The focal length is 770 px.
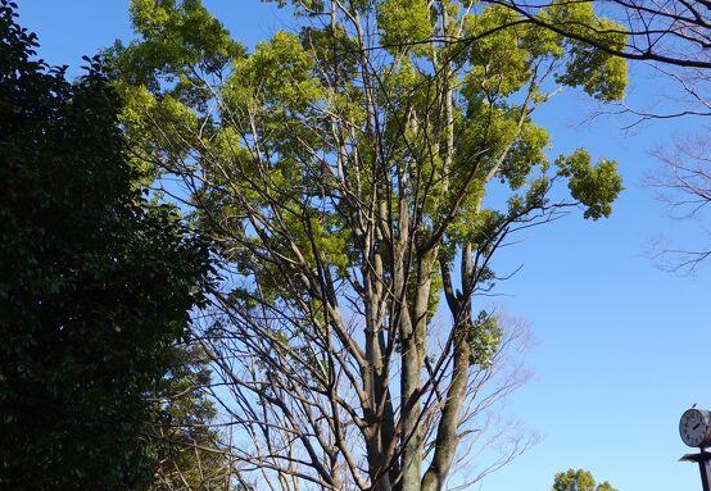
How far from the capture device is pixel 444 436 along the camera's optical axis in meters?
7.40

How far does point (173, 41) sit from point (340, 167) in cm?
208

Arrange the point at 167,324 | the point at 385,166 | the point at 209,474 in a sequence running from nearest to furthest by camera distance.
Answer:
the point at 385,166 < the point at 167,324 < the point at 209,474

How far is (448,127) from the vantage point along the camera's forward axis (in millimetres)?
7726

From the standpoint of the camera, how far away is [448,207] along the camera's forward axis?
23.8 feet

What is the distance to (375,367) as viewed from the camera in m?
6.02

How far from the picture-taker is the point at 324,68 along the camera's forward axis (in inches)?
297

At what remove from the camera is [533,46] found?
787 centimetres

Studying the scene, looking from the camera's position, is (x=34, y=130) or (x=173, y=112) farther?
(x=173, y=112)

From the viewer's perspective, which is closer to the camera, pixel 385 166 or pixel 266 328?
pixel 385 166

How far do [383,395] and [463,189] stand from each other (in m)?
1.70

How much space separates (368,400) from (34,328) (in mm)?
2486

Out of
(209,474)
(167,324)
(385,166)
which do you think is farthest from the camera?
(209,474)

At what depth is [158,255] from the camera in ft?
21.9

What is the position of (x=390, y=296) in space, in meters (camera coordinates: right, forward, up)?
(0.28, 6.00, -0.40)

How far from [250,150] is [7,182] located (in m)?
1.85

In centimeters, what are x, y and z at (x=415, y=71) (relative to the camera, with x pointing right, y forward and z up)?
(54, 702, 159)

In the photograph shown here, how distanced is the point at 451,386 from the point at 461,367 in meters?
0.22

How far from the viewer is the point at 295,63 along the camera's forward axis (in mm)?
7196

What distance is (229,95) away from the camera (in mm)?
7168

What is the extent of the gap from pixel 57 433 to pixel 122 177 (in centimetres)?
226

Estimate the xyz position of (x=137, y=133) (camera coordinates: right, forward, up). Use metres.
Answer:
(-2.08, 7.45, 1.07)

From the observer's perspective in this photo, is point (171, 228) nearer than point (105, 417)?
No
